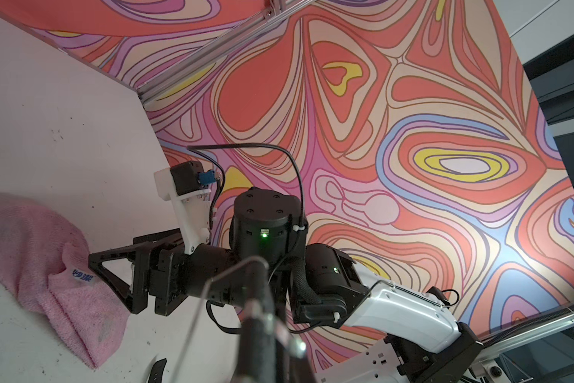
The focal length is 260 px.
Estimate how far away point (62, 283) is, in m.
0.306
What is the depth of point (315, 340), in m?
0.757
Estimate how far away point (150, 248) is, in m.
0.274
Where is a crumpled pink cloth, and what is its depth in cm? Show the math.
Pixel: (43, 255)
Opposite edges: (17, 301), (78, 229)
Span in the image = √((78 - 17)² + (301 - 229)²) = 94 px
Real span ≈ 10.7 cm
Distance = focal length · real span / span in the image = 260 · 10.7 / 94 = 29.6 cm
